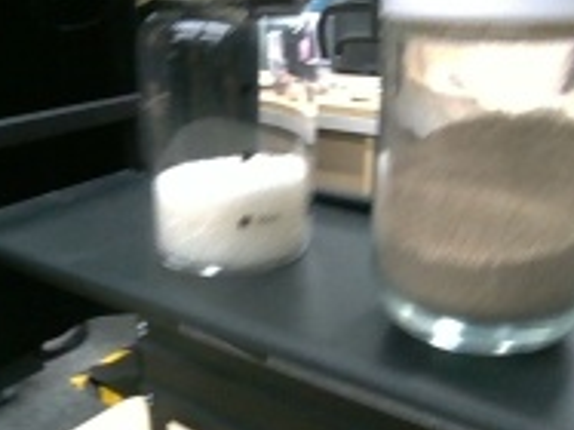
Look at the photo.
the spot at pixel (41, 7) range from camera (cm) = 139.5
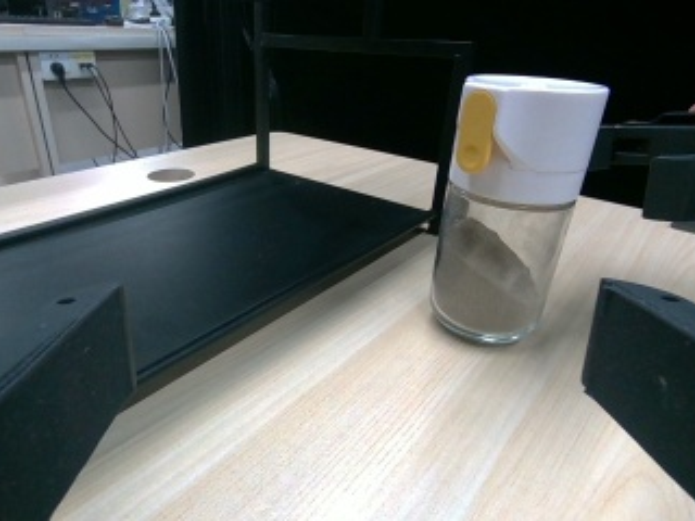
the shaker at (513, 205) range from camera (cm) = 21.3
